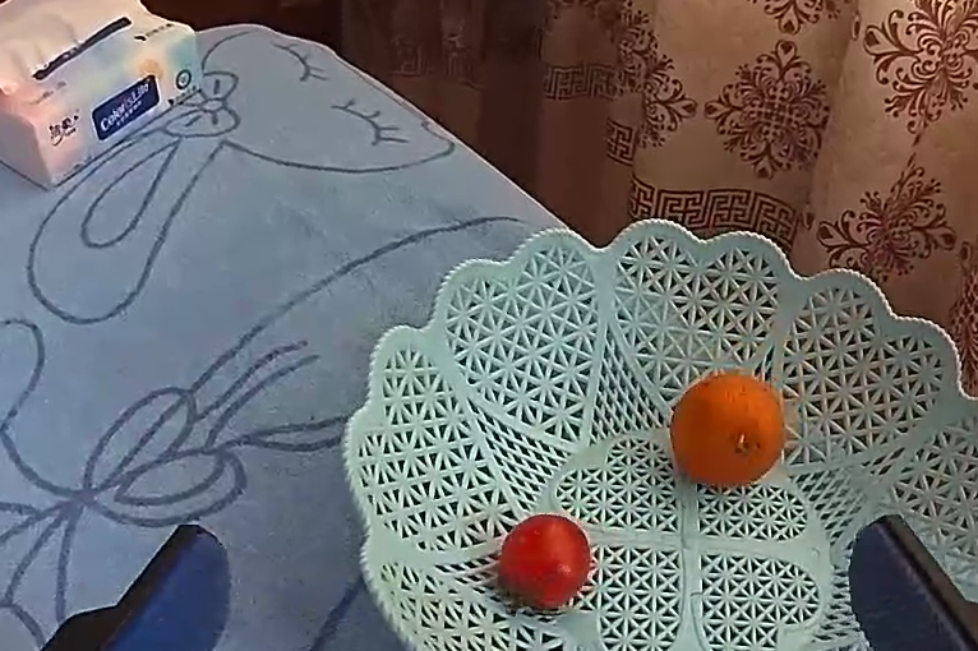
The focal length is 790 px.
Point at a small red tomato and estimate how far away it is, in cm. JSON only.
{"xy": [544, 558], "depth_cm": 21.8}
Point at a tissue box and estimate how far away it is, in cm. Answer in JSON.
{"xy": [82, 102], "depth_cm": 37.0}
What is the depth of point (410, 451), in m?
0.231
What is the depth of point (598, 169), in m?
1.073
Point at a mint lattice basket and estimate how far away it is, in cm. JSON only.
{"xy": [756, 601], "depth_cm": 23.2}
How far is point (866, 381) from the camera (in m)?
0.278
